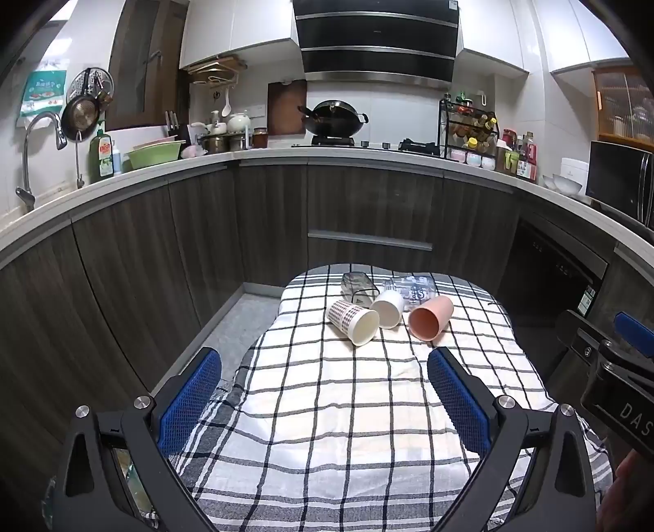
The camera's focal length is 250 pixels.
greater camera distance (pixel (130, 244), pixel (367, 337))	pixel (130, 244)
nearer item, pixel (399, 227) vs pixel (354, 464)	pixel (354, 464)
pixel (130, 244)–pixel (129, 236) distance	2.5cm
